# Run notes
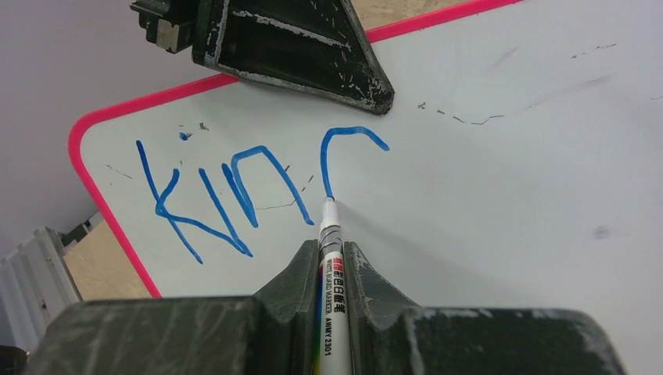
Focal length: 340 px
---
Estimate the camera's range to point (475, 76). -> I'd estimate 155 mm.
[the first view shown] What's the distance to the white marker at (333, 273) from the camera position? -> About 106 mm.
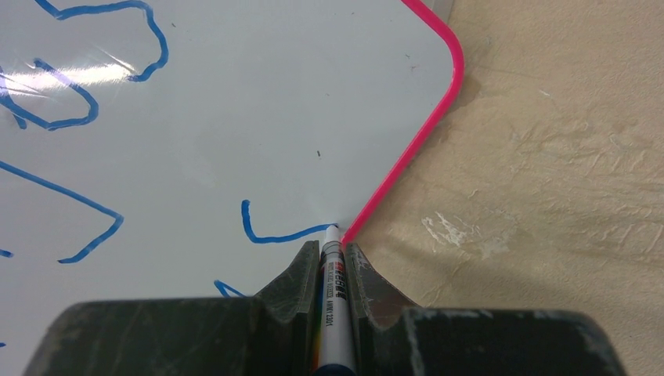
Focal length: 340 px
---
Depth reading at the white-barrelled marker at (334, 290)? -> About 93 mm.
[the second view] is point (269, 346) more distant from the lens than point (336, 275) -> No
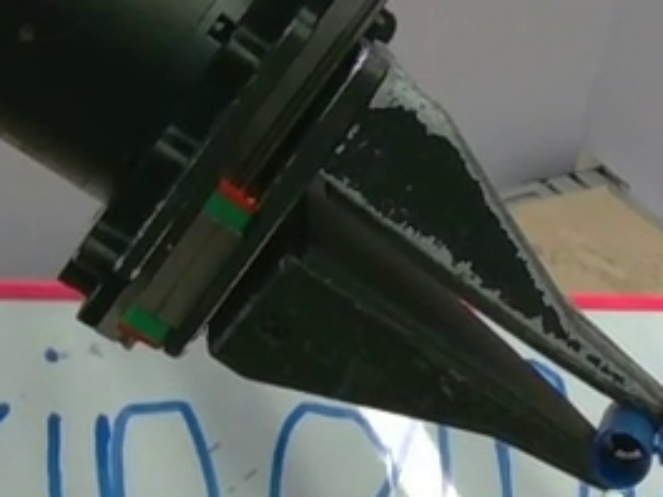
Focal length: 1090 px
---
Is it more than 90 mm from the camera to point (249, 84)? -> Yes
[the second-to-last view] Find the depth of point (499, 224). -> It's roughly 167 mm from the lens.
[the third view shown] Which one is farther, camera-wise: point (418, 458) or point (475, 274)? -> My answer is point (418, 458).
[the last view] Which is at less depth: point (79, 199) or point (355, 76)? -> Going with point (355, 76).
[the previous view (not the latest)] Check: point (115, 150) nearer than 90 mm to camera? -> No
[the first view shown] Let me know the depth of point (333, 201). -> The depth is 180 mm.
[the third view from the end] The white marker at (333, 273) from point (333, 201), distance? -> It comes to 77 mm.
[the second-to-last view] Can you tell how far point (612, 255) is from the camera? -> 140 mm.
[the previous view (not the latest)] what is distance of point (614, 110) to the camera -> I'd estimate 149 mm.
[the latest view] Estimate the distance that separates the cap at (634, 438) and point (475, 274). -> 45 mm
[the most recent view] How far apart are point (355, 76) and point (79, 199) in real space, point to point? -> 567 mm or so.
